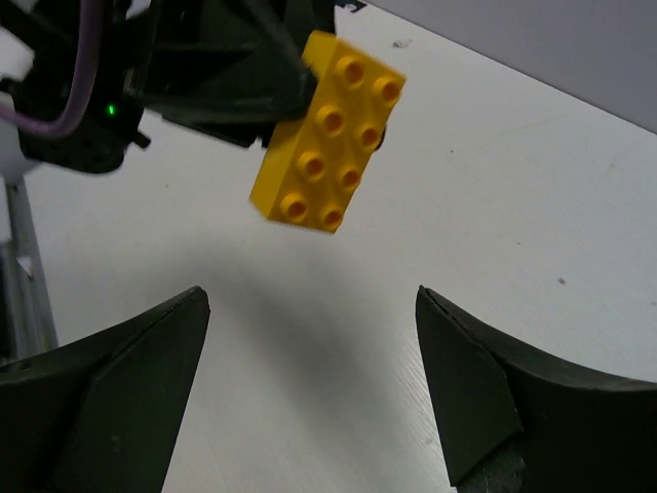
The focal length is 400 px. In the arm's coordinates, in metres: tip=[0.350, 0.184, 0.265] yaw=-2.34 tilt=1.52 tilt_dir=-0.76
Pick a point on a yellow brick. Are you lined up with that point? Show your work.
Yellow brick: at (318, 154)
Where the gripper would land if it went straight down: (383, 438)
Error right in the picture ≈ 0.012 m (measured in the arm's xy plane; from this camera angle, the point appears left of the landing spot)
Error up in the picture ≈ 0.032 m
Picture right, in the arm's axes = (cos(yaw), sin(yaw)) = (cos(-2.34), sin(-2.34)) = (-0.696, -0.718)
Picture up, in the arm's axes = (-sin(yaw), cos(yaw)) = (0.718, -0.696)
Move = error right * picture right + error up * picture up = 0.012 * (-0.696, -0.718) + 0.032 * (0.718, -0.696) = (0.015, -0.031) m
Target = tip + move = (0.350, 0.184) + (0.015, -0.031) = (0.365, 0.153) m
Length of the move = sqrt(0.015^2 + (-0.031)^2) = 0.034 m
Lined up (within 0.02 m)? 0.034 >= 0.02, so no
